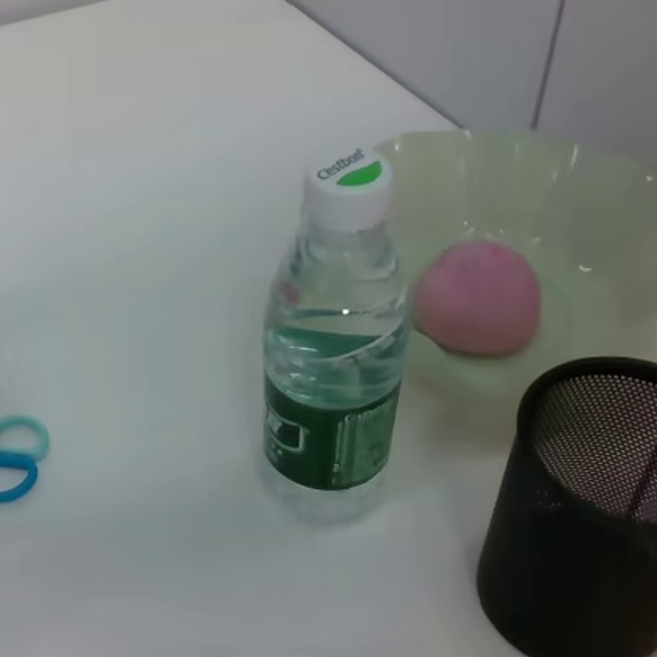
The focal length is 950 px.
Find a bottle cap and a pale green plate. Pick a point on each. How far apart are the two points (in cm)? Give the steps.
Bottle cap: at (350, 184), depth ≈ 33.1 cm
Pale green plate: at (604, 231), depth ≈ 55.8 cm
Gap in the image plane ≈ 18.4 cm
Depth gap = 55.8 − 33.1 = 22.7 cm
Straight-line distance = √(gap in the image plane² + depth gap²) = √(18.4² + 22.7²) = 29.2 cm
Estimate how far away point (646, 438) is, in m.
0.384
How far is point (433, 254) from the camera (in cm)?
58.2
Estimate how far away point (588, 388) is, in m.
0.380
